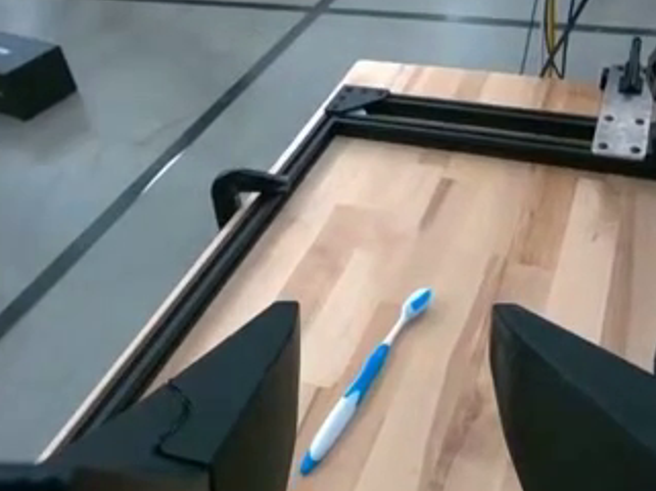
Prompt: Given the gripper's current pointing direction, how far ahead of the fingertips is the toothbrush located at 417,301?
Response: Something like 38.5 centimeters.

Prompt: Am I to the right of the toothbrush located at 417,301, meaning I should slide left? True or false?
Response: False

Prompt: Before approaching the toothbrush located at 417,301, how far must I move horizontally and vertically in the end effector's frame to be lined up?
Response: You'd move 5.6 centimeters to the right and 19.6 centimeters down.

